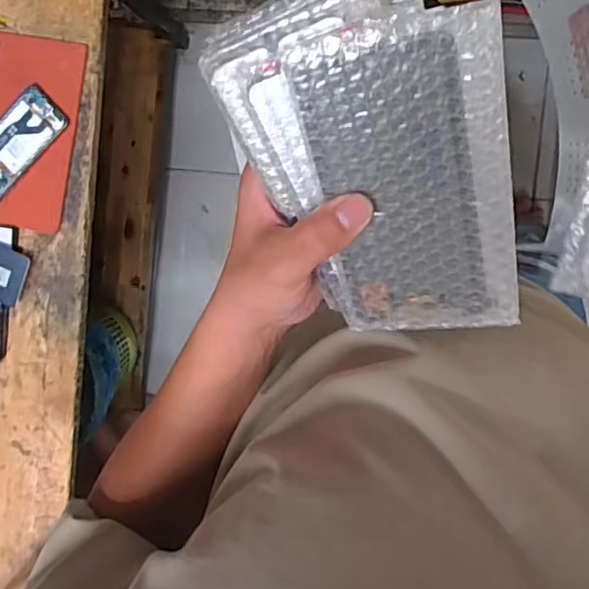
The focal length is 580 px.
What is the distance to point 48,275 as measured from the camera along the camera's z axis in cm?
75.9

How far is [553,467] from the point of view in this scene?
281 mm

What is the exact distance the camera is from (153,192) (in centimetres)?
130.9

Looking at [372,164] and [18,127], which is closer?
[372,164]

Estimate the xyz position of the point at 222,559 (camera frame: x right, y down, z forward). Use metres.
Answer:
(-0.030, 0.106, 0.251)

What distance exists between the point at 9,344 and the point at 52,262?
129mm

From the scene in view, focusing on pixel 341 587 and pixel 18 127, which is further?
pixel 18 127

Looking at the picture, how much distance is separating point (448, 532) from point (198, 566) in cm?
10.3

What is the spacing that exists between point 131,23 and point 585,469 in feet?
4.088

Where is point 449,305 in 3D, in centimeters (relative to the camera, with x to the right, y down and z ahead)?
(8.1, 0.4, 31.1)

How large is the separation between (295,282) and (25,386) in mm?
622

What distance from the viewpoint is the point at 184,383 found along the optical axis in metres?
0.383

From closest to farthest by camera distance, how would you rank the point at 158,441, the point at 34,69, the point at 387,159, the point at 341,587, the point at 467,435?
the point at 341,587 → the point at 387,159 → the point at 467,435 → the point at 158,441 → the point at 34,69

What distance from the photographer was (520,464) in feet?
0.920

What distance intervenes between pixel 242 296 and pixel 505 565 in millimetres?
174

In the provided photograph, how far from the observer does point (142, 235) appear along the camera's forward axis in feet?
4.259

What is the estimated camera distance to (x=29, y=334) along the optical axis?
2.544ft

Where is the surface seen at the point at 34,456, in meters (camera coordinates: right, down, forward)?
(-0.352, 0.214, 0.794)

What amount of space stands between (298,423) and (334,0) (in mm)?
213

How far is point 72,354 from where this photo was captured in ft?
2.533

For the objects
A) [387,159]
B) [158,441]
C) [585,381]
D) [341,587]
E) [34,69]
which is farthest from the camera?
[34,69]

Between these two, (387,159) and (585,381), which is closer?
(387,159)

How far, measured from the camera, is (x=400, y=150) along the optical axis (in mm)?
258
